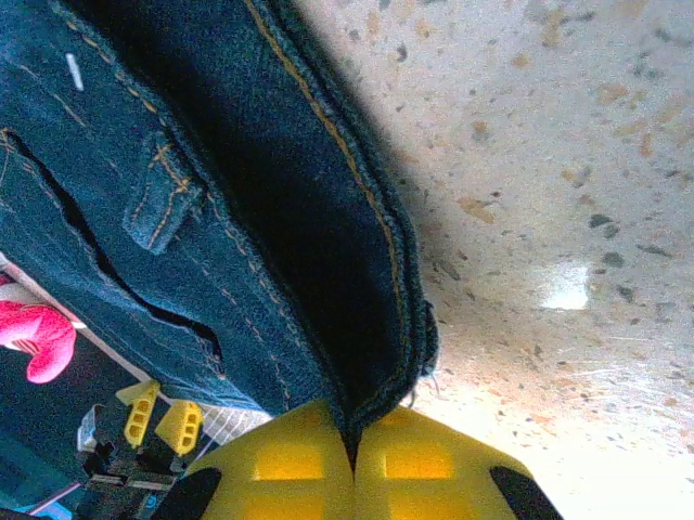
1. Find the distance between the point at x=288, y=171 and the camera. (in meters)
about 0.076 meters
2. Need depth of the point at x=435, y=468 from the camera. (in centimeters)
about 7.1 centimeters
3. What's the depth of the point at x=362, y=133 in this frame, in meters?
about 0.065 meters
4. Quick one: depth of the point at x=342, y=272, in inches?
about 3.4 inches
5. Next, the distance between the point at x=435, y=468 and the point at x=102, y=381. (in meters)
about 0.800 meters
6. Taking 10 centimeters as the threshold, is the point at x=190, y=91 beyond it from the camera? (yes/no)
no
